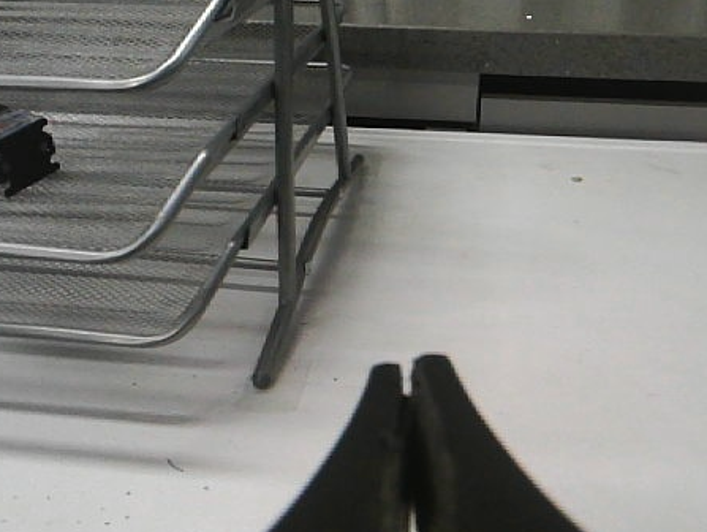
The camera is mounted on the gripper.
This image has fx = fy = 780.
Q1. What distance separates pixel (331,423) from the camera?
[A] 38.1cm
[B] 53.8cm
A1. [A]

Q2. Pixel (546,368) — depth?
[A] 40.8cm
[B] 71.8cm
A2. [A]

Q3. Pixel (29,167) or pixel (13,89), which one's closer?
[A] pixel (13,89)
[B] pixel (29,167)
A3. [A]

